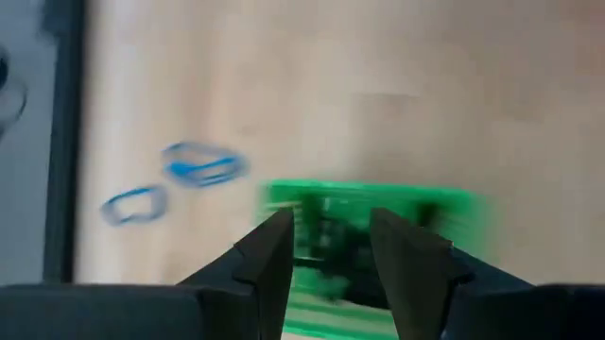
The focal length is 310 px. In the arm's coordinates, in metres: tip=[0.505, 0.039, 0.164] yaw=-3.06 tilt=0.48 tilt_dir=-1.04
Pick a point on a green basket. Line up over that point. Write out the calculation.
Green basket: at (322, 319)
Where the gripper would land: (357, 210)
Error right in the picture ≈ -0.028 m
Error up in the picture ≈ -0.085 m
Picture right, in the arm's axes = (cos(yaw), sin(yaw)) = (cos(-3.06), sin(-3.06)) = (-0.997, -0.082)
Picture up, in the arm's axes = (-sin(yaw), cos(yaw)) = (0.082, -0.997)
Move = error right × picture right + error up × picture up = -0.028 × (-0.997, -0.082) + (-0.085) × (0.082, -0.997) = (0.021, 0.087) m
Goal = tip + move = (0.505, 0.039) + (0.021, 0.087) = (0.526, 0.126) m
Length of the move = √(0.021² + 0.087²) = 0.089 m
Already lined up (within 0.02 m)? 0.089 ≥ 0.02, so no
